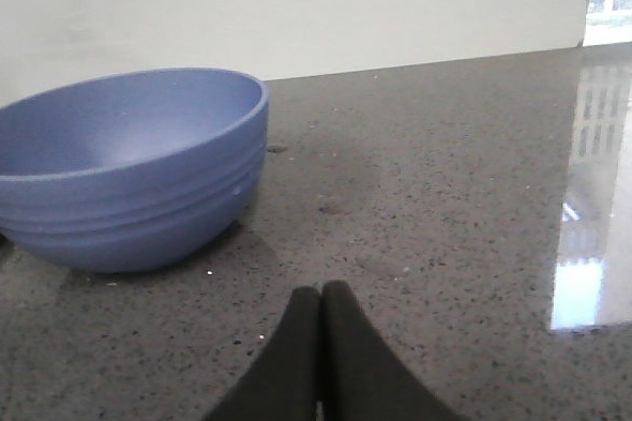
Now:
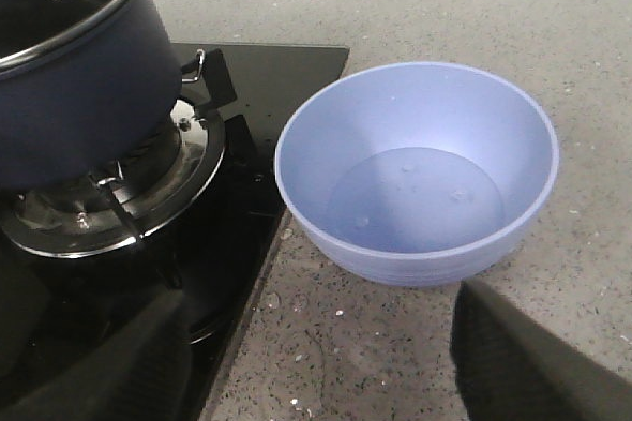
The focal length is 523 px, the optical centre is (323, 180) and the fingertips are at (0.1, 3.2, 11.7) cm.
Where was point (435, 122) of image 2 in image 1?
[164, 130]
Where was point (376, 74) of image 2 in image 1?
[102, 85]
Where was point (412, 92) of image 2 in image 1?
[144, 105]
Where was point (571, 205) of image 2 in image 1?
[317, 192]
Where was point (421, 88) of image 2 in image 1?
[152, 99]
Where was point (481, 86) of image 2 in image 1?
[207, 84]
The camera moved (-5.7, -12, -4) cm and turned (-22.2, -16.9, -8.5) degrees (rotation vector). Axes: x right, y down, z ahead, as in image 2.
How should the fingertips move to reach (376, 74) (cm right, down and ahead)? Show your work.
Same point in image 1: (102, 85)
Lens distortion: small
Without the rotation = (102, 85) rotated by (22.2, 16.9, 8.5) degrees = (281, -161)
Disparity in y = -161 - 74 = -235 px
Pixels from centre = -161 - 180 = -341 px
Depth = (focal length * move down - pixels from centre * move ahead) / disparity = (523 * (-12) - (-341) * (-4)) / (-235) = (-6276 - 1364) / (-235) = -7640 / (-235) = 32.5 cm
Right of the camera = (x - centre x) * depth / focal length = (376 - 323) * 32.5 / 523 = 3.3 cm
Down from the camera = (y - centre y) * depth / focal length = (74 - 180) * 32.5 / 523 = -6.6 cm
From the fingertips = (right, down, depth) - fingertips = (3.3, -6.6, 32.5) - (0.1, 3.2, 11.7) = (3.2, -9.8, 20.8) cm
Would closing now pinch that exact spot? no
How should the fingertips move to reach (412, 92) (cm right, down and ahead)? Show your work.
Same point in image 1: (144, 105)
Lens distortion: small
Without the rotation = (144, 105) rotated by (22.2, 16.9, 8.5) degrees = (322, -134)
Disparity in y = -134 - 92 = -226 px
Pixels from centre = -134 - 180 = -314 px
Depth = (focal length * move down - pixels from centre * move ahead) / disparity = (523 * (-12) - (-314) * (-4)) / (-226) = (-6276 - 1256) / (-226) = -7532 / (-226) = 33.3 cm
Right of the camera = (x - centre x) * depth / focal length = (412 - 323) * 33.3 / 523 = 5.7 cm
Down from the camera = (y - centre y) * depth / focal length = (92 - 180) * 33.3 / 523 = -5.6 cm
From the fingertips = (right, down, depth) - fingertips = (5.7, -5.6, 33.3) - (0.1, 3.2, 11.7) = (5.6, -8.8, 21.6) cm
Would closing now pinch that exact spot? no
